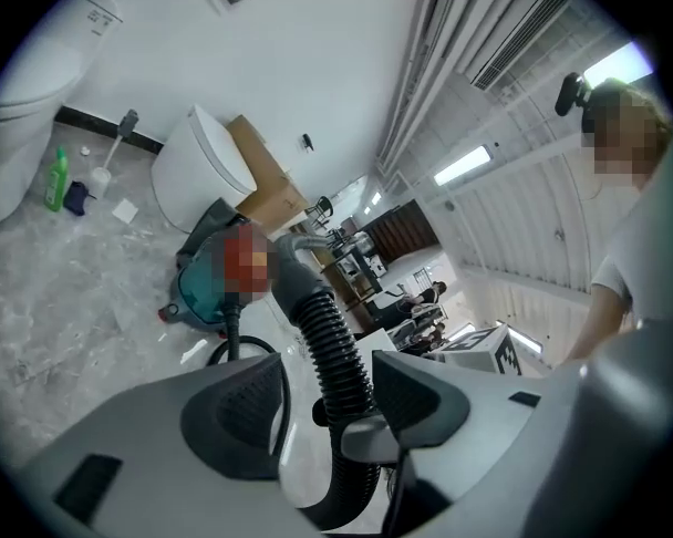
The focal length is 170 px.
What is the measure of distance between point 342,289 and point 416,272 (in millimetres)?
1923

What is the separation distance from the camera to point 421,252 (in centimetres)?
426.3

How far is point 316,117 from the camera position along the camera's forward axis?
58.24 inches

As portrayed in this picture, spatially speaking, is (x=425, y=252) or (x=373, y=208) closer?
(x=425, y=252)

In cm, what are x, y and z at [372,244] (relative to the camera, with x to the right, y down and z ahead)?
(99.7, -69.1, 456.8)

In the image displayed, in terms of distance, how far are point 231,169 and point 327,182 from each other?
3.120m

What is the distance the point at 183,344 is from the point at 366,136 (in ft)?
11.311

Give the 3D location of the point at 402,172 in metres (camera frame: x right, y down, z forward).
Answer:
(1.489, -2.172, 3.345)

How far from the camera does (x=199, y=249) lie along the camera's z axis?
1.626ft

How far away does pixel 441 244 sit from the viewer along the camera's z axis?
355.5 cm

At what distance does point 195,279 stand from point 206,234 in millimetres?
244

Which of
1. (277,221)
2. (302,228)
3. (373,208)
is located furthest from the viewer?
(373,208)

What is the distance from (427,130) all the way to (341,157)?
5.042 feet

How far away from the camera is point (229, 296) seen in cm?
49.8

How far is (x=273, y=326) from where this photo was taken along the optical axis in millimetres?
1082

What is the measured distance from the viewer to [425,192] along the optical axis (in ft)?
10.698

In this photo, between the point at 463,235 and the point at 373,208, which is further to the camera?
the point at 373,208

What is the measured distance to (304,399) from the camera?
87.8 cm

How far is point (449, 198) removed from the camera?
244.7 centimetres

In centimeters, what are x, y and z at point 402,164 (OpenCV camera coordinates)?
(145.5, -229.0, 321.5)

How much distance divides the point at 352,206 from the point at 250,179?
5.380 metres

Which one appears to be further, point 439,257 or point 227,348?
point 439,257

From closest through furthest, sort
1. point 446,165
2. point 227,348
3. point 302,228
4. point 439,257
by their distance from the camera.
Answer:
1. point 227,348
2. point 446,165
3. point 302,228
4. point 439,257
